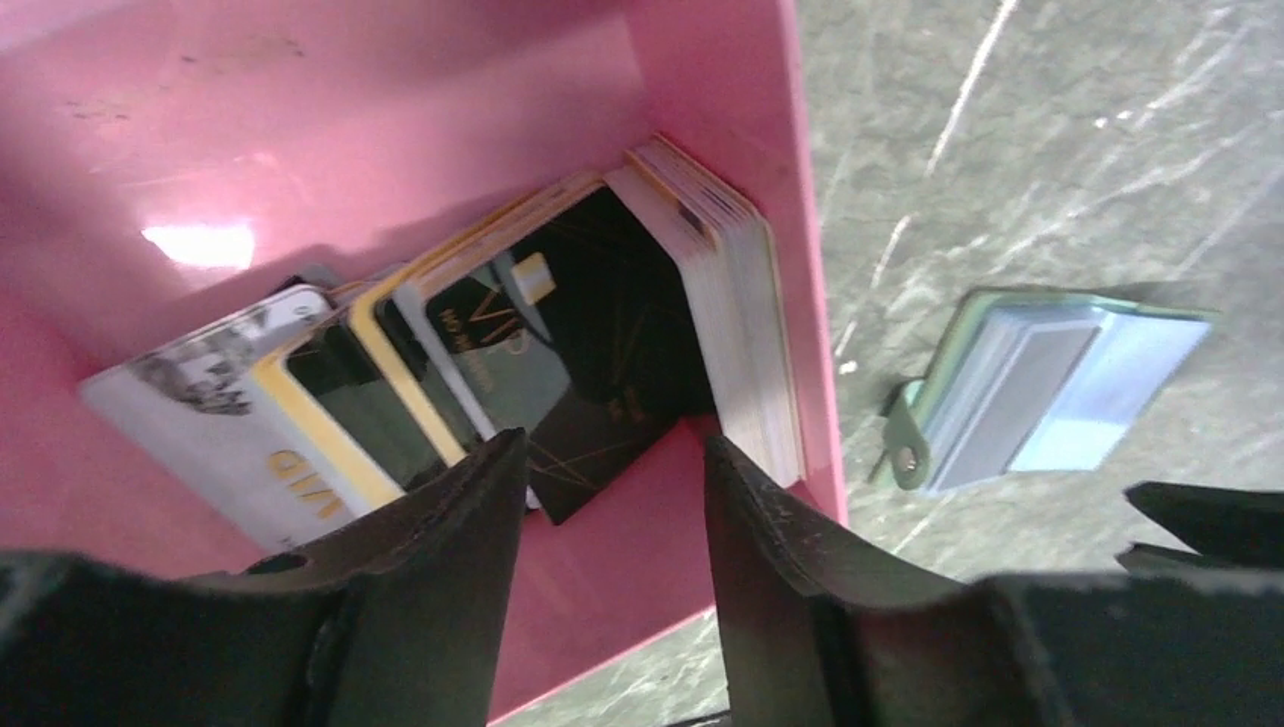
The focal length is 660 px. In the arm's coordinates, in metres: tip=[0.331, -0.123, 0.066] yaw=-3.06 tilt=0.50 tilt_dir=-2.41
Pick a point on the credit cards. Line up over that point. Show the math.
Credit cards: pixel (576, 364)
Spot straight below the gripper: (572, 373)
Error right in the picture ≈ 0.002 m
Error up in the picture ≈ 0.002 m
Picture right, in the arm's axes = (cos(yaw), sin(yaw)) = (cos(-3.06), sin(-3.06)) = (-0.997, -0.082)
Picture up, in the arm's axes = (-sin(yaw), cos(yaw)) = (0.082, -0.997)
Move = error right · picture right + error up · picture up = 0.002 · (-0.997, -0.082) + 0.002 · (0.082, -0.997) = (-0.002, -0.002) m
New position = tip + move = (0.331, -0.123) + (-0.002, -0.002) = (0.329, -0.125) m
Length of the move = √((-0.002)² + (-0.002)²) = 0.003 m
Lined up already (within 0.02 m)? 0.003 < 0.02, so yes
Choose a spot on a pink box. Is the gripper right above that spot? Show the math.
Pink box: pixel (197, 243)
Spot straight below the gripper: (572, 373)
Error right in the picture ≈ -0.076 m
Error up in the picture ≈ 0.041 m
Picture right, in the arm's axes = (cos(yaw), sin(yaw)) = (cos(-3.06), sin(-3.06)) = (-0.997, -0.082)
Picture up, in the arm's axes = (-sin(yaw), cos(yaw)) = (0.082, -0.997)
Move = error right · picture right + error up · picture up = -0.076 · (-0.997, -0.082) + 0.041 · (0.082, -0.997) = (0.079, -0.035) m
New position = tip + move = (0.331, -0.123) + (0.079, -0.035) = (0.410, -0.158) m
Length of the move = √(0.079² + (-0.035)²) = 0.086 m
Lined up (within 0.02 m)? 0.086 ≥ 0.02, so no
